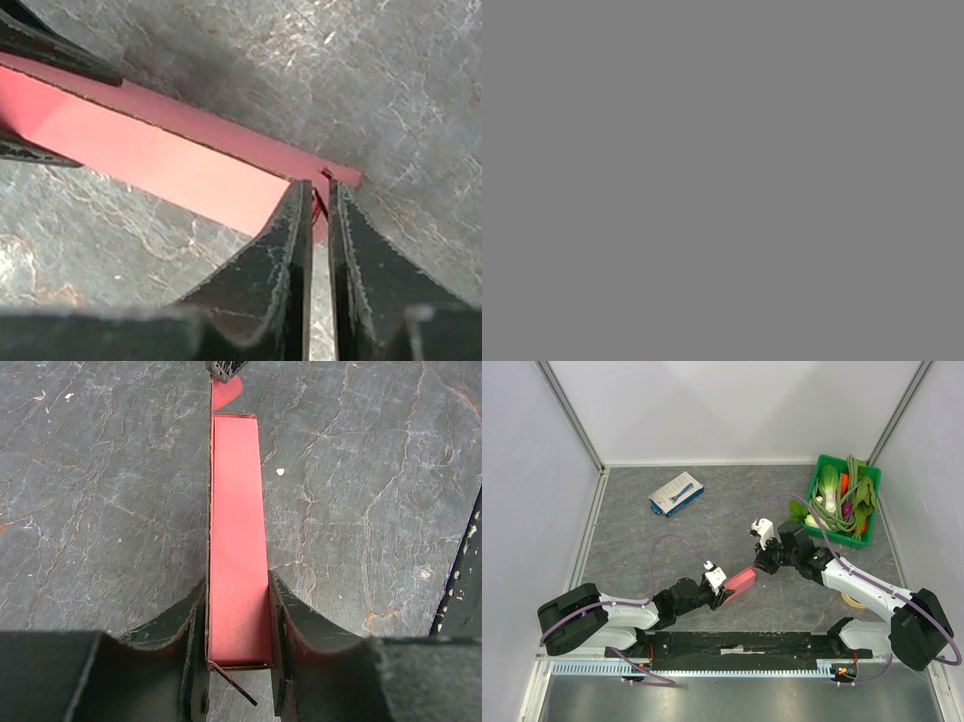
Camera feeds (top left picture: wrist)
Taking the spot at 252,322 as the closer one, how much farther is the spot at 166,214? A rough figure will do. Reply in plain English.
The spot at 166,214 is 20 cm farther back.
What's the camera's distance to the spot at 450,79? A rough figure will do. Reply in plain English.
I'd estimate 24 cm.
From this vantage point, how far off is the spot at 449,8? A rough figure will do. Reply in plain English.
The spot at 449,8 sits about 23 cm away.
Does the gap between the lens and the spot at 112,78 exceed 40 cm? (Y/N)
N
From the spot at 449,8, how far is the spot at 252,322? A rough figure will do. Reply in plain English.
That's roughly 20 cm.
